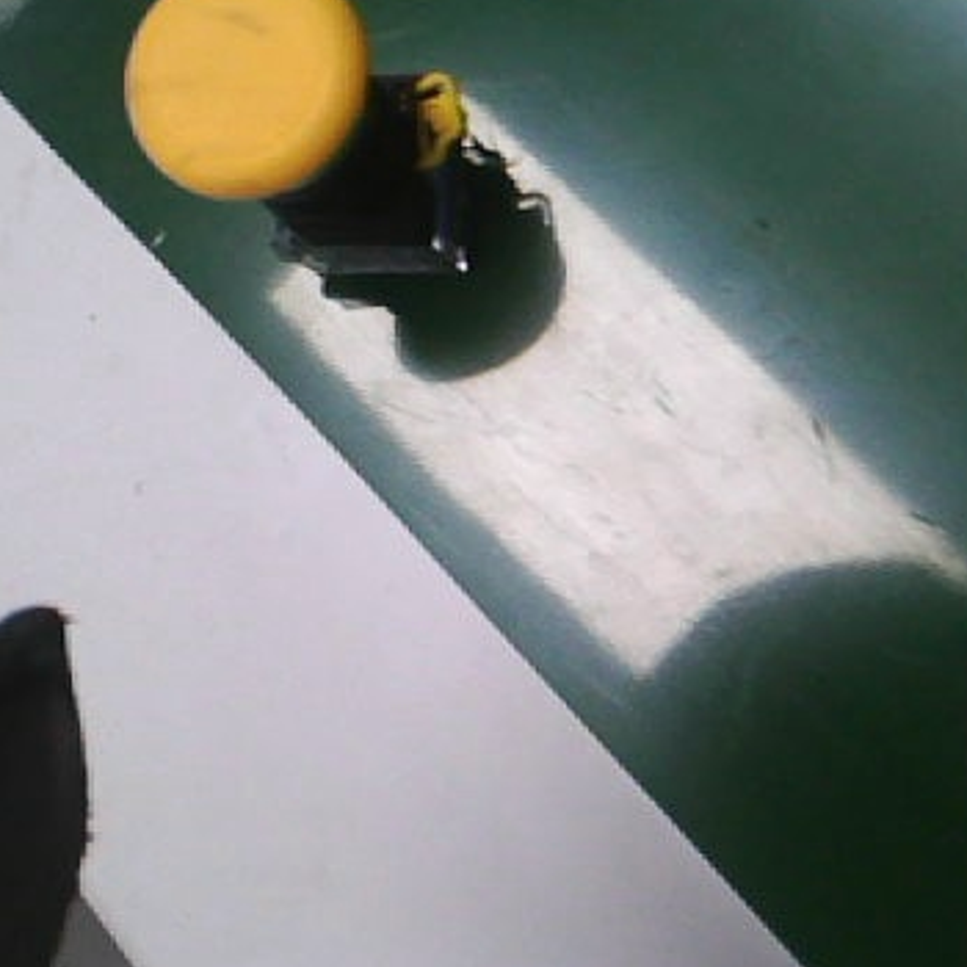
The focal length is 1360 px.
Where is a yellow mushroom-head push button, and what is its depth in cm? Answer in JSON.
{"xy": [255, 100], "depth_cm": 19.9}
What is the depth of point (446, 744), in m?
0.32
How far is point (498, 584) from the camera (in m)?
0.25
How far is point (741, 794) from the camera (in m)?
0.23
